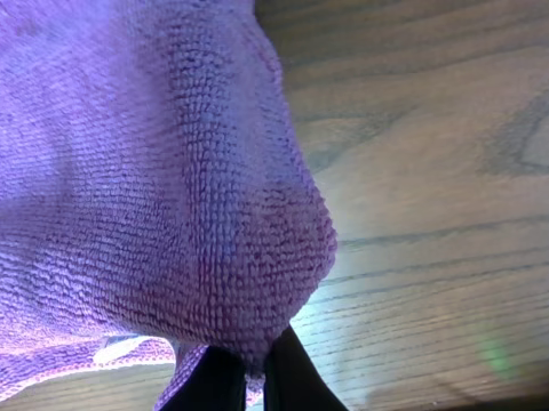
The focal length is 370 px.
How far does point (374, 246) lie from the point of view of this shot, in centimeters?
Point (374, 246) sits about 18.6 centimeters away.
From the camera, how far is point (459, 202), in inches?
Looks like 7.0 inches.
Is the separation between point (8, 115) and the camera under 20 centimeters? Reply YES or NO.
YES.
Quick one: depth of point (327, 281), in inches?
Maybe 7.6 inches.
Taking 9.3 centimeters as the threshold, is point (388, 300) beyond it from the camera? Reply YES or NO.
YES.
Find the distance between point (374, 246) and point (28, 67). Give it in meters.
I'd say 0.169 meters.
